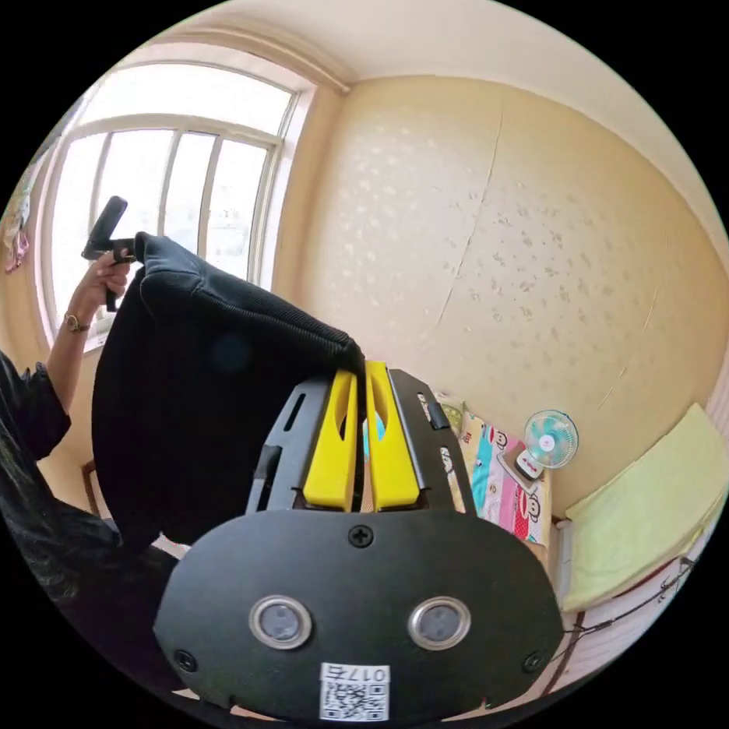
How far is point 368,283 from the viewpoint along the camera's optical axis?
1.53 m

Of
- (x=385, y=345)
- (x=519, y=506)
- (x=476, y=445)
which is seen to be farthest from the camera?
(x=385, y=345)

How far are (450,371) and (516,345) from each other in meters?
0.47

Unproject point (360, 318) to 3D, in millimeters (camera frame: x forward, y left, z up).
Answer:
(1672, 27, 359)

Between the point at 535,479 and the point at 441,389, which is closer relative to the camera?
the point at 535,479

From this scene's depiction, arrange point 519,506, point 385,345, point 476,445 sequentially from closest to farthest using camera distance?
point 519,506, point 476,445, point 385,345

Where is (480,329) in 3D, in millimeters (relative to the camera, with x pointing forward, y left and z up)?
(1215, -708, 212)

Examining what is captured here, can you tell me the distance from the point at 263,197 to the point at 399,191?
3.540ft

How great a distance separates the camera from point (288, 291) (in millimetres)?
1834

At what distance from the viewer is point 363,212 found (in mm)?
1358

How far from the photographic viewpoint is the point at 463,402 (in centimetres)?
140.0

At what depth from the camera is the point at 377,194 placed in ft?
4.13

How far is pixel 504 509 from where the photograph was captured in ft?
2.73

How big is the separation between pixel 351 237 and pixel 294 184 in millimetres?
679

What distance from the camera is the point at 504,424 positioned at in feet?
4.27

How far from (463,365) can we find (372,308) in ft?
2.49

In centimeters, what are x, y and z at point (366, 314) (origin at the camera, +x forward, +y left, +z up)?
(163.4, -1.5, 38.1)

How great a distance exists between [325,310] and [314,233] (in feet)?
2.20

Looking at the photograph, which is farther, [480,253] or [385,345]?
[385,345]

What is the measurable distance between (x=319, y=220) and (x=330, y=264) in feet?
1.31

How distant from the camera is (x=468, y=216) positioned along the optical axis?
3.374 feet

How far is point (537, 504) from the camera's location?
0.84 meters
